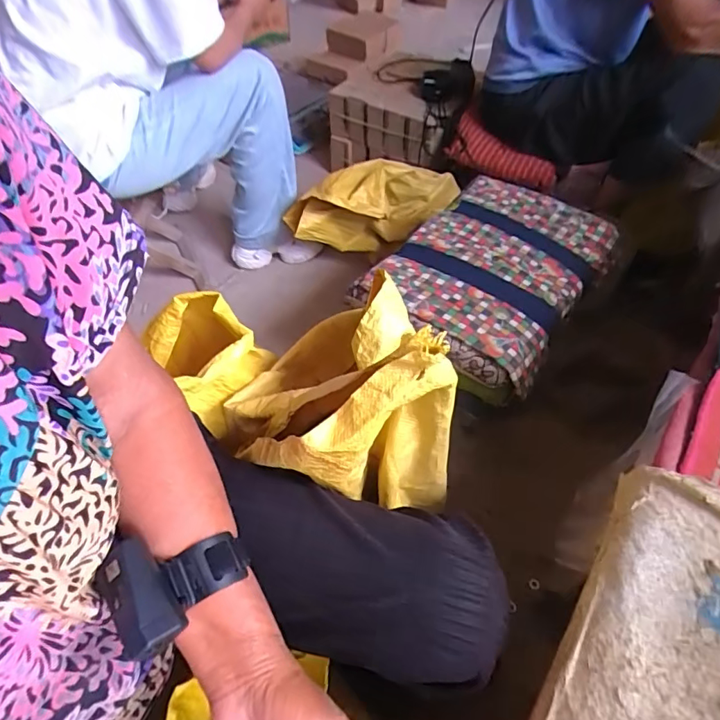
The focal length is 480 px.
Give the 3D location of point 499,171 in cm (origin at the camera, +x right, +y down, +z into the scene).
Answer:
(33.9, -45.9, 117.8)

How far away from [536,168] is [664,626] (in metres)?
1.02

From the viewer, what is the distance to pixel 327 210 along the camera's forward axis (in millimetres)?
1103

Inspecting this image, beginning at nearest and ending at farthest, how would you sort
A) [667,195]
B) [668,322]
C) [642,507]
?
[642,507] < [668,322] < [667,195]

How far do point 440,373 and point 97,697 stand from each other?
33.5 centimetres

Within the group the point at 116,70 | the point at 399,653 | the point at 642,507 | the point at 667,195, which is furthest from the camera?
the point at 667,195

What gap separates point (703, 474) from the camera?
1.322ft

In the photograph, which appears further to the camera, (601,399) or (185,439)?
(601,399)

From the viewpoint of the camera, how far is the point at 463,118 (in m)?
1.07

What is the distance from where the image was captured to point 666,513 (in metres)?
0.38

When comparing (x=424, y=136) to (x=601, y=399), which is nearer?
(x=601, y=399)

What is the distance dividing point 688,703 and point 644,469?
0.17 metres

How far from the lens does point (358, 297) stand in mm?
804

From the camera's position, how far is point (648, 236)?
1251mm

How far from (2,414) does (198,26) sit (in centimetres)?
88.0

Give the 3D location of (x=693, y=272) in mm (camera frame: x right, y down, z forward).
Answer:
(728, -191, 1054)

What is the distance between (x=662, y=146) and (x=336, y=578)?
43.22 inches

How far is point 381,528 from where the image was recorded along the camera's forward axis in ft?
1.25

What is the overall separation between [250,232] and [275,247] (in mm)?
71

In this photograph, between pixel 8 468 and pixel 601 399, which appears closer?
pixel 8 468

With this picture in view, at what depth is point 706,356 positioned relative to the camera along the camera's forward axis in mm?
480

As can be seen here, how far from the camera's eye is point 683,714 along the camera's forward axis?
12.40 inches

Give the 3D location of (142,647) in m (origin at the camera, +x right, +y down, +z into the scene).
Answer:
(-0.128, 0.169, 0.284)
